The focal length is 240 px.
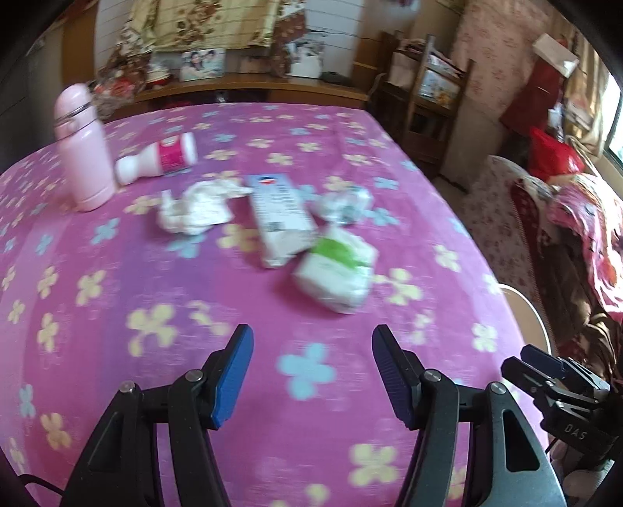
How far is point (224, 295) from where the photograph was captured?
0.179 m

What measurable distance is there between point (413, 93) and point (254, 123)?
1.058m

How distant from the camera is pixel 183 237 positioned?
206 millimetres

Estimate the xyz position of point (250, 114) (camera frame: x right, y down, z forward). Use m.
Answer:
(-0.134, -0.340, 0.440)

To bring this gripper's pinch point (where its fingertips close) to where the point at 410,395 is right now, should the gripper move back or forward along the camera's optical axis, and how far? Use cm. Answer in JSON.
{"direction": "back", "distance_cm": 6.4}

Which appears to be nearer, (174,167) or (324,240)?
(324,240)

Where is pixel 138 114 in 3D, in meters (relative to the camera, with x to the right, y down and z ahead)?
(-0.905, -0.807, 0.809)

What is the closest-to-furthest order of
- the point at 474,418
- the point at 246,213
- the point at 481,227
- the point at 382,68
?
the point at 474,418, the point at 246,213, the point at 481,227, the point at 382,68

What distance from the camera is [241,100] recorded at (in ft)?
3.512

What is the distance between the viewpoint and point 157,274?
6.98 inches

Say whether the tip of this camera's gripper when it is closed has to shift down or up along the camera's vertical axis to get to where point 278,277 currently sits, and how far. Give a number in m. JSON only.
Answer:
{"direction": "up", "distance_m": 0.027}

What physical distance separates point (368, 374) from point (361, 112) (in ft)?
2.107

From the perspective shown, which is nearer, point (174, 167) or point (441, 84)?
point (174, 167)

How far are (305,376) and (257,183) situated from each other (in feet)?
0.648

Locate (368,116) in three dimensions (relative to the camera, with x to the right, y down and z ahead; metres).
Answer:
(0.153, -0.405, 0.536)

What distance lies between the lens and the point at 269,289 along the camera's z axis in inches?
7.46

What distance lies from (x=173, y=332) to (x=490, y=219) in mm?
972

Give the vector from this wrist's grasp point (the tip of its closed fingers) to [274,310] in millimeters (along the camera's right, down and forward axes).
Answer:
(-28, -2, 49)

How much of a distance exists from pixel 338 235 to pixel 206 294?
124 mm

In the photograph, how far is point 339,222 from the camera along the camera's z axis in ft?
0.781

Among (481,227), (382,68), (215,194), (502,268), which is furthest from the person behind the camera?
(382,68)

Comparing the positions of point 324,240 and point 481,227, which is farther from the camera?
point 481,227

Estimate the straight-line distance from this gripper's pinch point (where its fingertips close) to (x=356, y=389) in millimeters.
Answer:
64

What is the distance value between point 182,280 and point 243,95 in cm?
132.8

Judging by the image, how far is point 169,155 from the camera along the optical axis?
0.235 metres

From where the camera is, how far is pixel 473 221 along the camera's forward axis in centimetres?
79.5

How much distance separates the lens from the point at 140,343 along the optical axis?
0.140m
